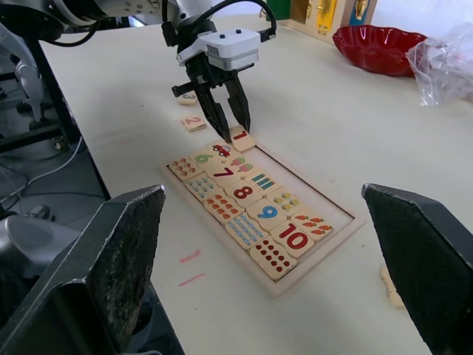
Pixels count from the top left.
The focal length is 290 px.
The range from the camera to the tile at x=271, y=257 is 25.4 cm.
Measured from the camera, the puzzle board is 27.3 cm away.
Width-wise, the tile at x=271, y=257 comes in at 3.5 cm.
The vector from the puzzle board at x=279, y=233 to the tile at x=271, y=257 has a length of 2.8 cm.
